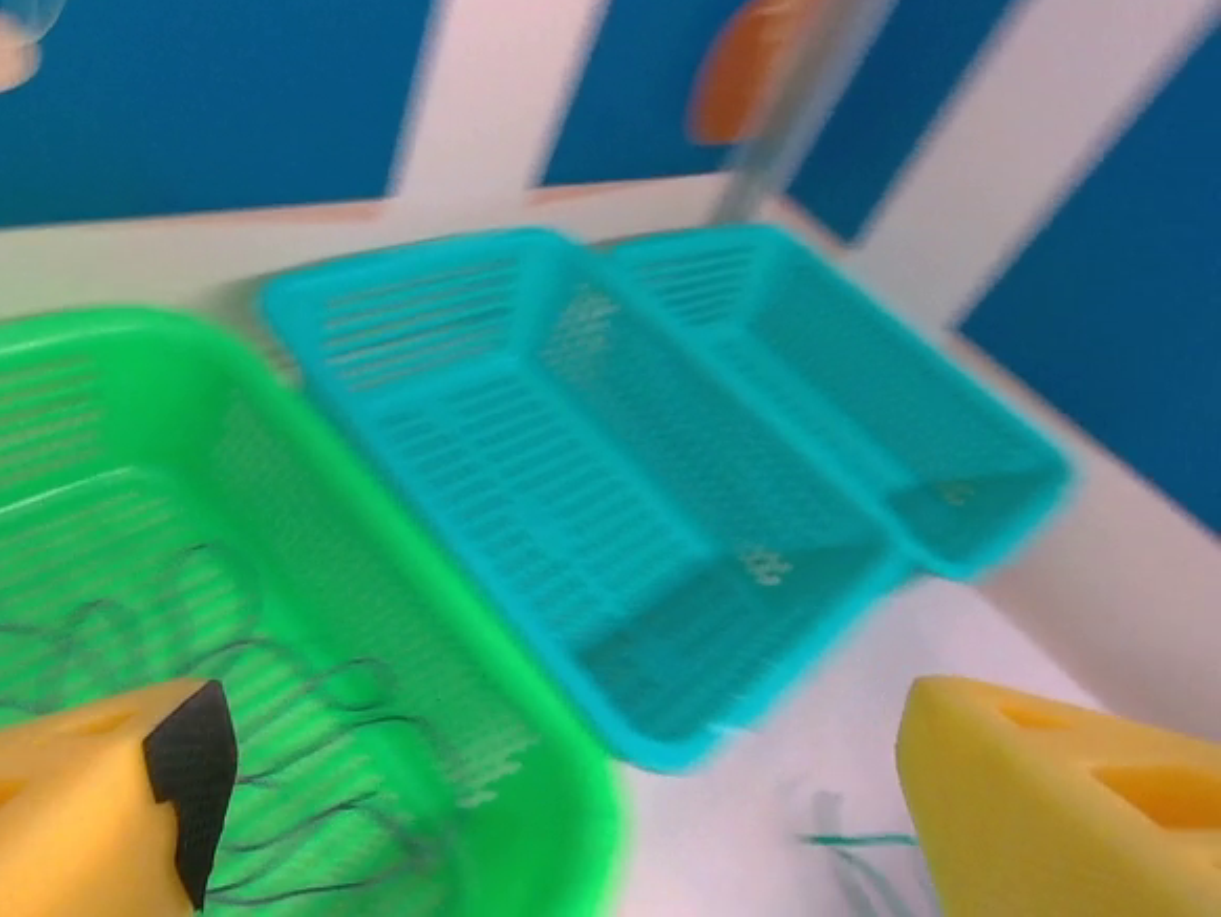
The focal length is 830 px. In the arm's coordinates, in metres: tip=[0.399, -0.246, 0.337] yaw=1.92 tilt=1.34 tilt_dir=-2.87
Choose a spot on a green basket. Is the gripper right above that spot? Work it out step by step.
Green basket: pixel (118, 513)
Where the gripper would land: below the picture
Offset right in the picture ≈ -0.149 m
Offset up in the picture ≈ 0.258 m
Picture right, in the arm's axes = (cos(yaw), sin(yaw)) = (cos(1.92), sin(1.92)) = (-0.342, 0.940)
Picture up, in the arm's axes = (-sin(yaw), cos(yaw)) = (-0.940, -0.342)
Move = offset right * picture right + offset up * picture up = -0.149 * (-0.342, 0.940) + 0.258 * (-0.940, -0.342) = (-0.192, -0.228) m
Target = tip + move = (0.399, -0.246) + (-0.192, -0.228) = (0.207, -0.474) m
Length of the move = sqrt((-0.192)^2 + (-0.228)^2) = 0.298 m
Lined up (within 0.02 m)? 0.298 >= 0.02, so no
